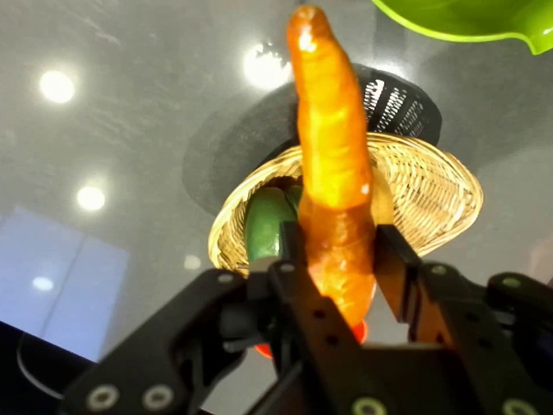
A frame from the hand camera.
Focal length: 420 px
**What distance separates the carrot near x=333, y=155 from the camera?
(A) 4.2 centimeters
(B) 15.0 centimeters
(C) 7.9 centimeters
(D) 28.6 centimeters**
(B)

**how far away is the small basket near x=435, y=191 from the carrot near x=333, y=155
(A) 26.9 centimeters
(B) 57.7 centimeters**
(A)

**distance camera the surface at x=444, y=52
(A) 34.4 centimeters
(B) 52.1 centimeters**
(A)

**Say the depth of the small basket near x=435, y=191.
(A) 65.9 centimeters
(B) 38.9 centimeters**
(B)

**Does the surface at x=427, y=376 or the surface at x=137, y=163 sit farther from the camera?
(A) the surface at x=427, y=376
(B) the surface at x=137, y=163**
(B)

**Can you tell me whether the surface at x=404, y=191 or the surface at x=361, y=150 is closer to the camera?
(A) the surface at x=404, y=191
(B) the surface at x=361, y=150**
(B)

